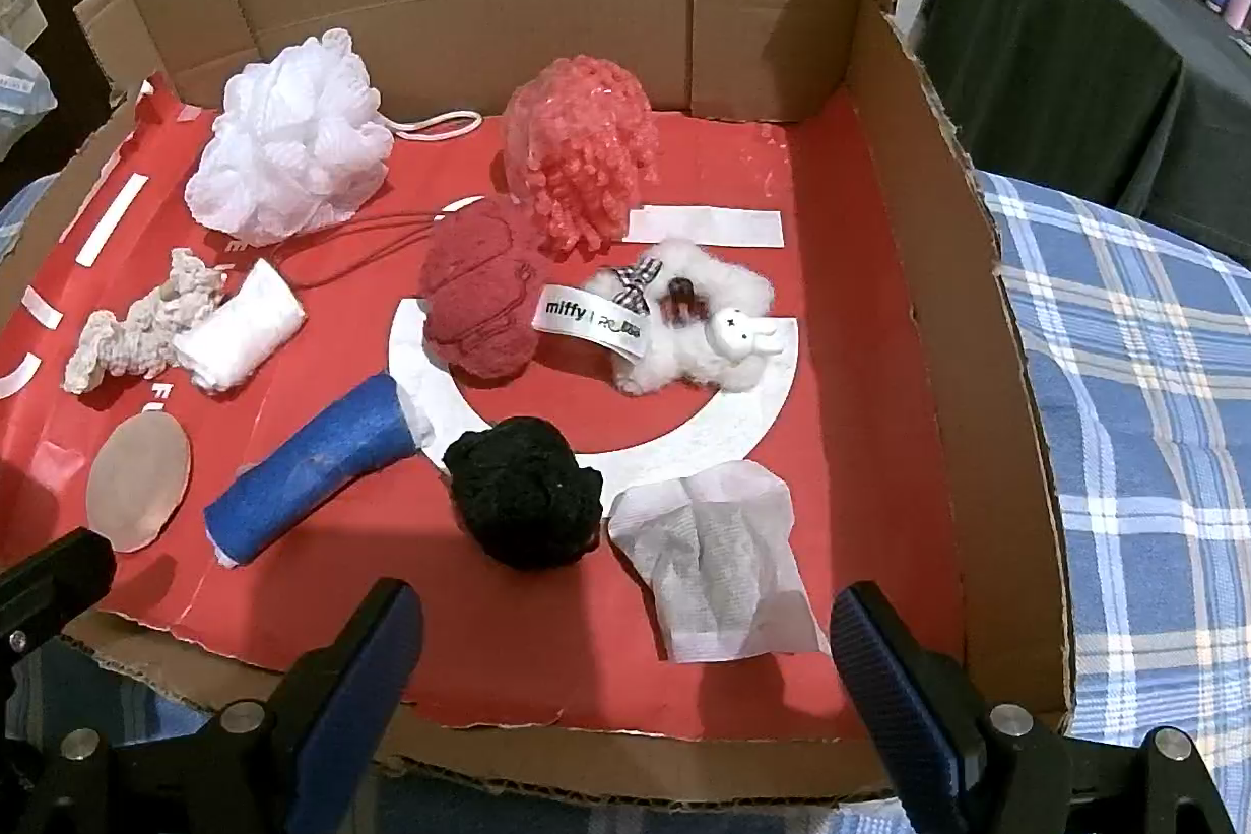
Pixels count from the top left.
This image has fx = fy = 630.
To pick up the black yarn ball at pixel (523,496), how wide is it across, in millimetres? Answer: approx. 36 millimetres
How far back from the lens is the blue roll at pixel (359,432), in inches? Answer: approx. 6.6 inches
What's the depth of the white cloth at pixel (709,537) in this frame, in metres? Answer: approx. 0.148 metres
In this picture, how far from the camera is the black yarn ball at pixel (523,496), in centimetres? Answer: approx. 14.5 centimetres
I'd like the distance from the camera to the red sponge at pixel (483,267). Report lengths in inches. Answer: approx. 7.0 inches
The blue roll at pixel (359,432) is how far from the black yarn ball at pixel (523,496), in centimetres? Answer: approx. 5.7 centimetres
